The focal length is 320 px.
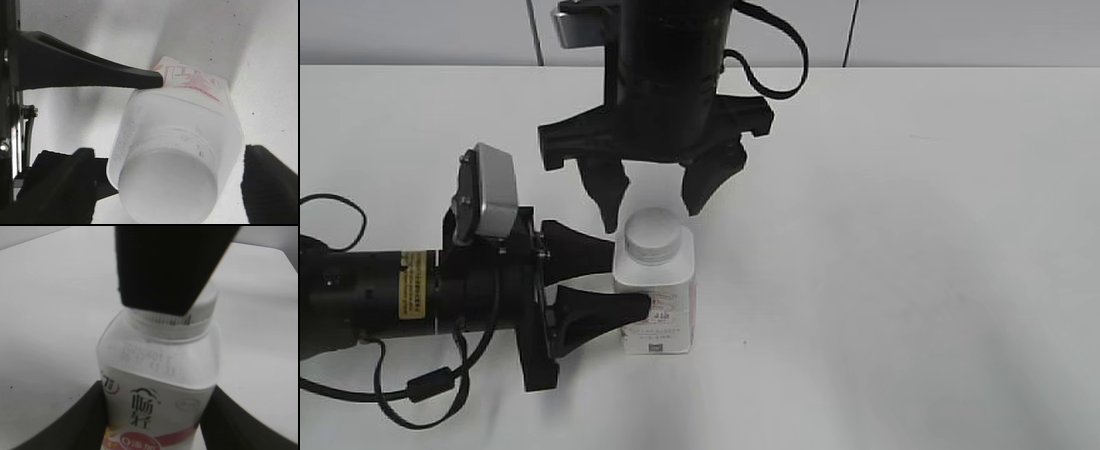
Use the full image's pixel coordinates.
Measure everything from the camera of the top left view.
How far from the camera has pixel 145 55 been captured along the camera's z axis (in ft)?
0.762

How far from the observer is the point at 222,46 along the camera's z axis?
0.721 ft

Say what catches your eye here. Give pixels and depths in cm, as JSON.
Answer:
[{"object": "cap", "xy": [167, 188], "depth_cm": 11.8}]

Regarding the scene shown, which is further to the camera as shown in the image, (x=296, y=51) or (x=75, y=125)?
(x=75, y=125)

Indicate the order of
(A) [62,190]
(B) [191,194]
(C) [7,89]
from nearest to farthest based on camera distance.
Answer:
(A) [62,190] < (B) [191,194] < (C) [7,89]

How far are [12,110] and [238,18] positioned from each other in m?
0.150

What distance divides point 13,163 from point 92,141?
3.79 inches

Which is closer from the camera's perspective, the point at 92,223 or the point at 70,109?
the point at 70,109

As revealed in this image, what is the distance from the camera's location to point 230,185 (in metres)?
0.253

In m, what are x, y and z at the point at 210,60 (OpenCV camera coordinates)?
(0.044, -0.037, 0.225)

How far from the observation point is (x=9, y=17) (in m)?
0.154

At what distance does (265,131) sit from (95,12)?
151 mm

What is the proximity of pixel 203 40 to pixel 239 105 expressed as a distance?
0.179ft

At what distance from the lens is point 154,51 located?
230 mm

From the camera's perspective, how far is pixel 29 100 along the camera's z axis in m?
0.260

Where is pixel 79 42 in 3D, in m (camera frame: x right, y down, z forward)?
(-0.051, -0.051, 0.238)

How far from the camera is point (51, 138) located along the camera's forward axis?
269mm

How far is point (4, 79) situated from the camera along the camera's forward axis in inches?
5.86
